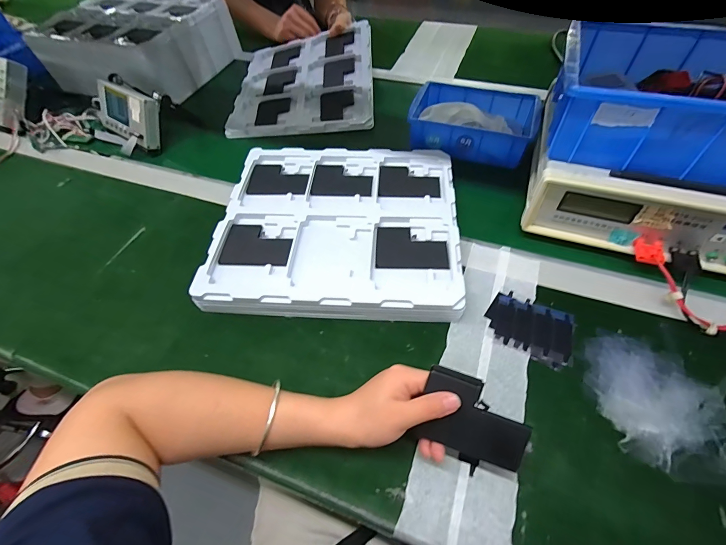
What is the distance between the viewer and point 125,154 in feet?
1.981

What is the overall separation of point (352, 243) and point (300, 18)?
0.678 meters

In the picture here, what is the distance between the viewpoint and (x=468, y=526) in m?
0.279

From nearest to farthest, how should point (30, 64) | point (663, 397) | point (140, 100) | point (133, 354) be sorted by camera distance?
point (663, 397), point (133, 354), point (140, 100), point (30, 64)

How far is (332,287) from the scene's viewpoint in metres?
0.391

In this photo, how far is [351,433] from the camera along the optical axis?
0.278m

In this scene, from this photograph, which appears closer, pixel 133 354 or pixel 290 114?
pixel 133 354

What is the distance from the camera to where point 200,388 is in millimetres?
295

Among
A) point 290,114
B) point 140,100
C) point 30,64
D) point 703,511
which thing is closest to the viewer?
point 703,511

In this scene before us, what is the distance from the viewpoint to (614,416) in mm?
323

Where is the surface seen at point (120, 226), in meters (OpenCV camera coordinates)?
(-0.364, -0.068, 0.506)

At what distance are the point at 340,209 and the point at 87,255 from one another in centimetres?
36.6

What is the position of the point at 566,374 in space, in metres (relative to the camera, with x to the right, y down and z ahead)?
(0.214, 0.107, 0.347)

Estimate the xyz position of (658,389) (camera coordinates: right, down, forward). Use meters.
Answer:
(0.299, 0.119, 0.333)

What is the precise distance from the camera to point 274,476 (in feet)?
1.006

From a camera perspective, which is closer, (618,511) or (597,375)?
(618,511)

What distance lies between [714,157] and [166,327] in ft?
2.058

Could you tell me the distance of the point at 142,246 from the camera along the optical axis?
497 mm

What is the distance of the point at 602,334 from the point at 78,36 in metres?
1.101

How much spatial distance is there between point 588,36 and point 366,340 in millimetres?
485

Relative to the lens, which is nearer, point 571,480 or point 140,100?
point 571,480

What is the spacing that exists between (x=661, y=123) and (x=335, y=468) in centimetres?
45.9

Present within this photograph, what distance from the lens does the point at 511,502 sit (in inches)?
11.32
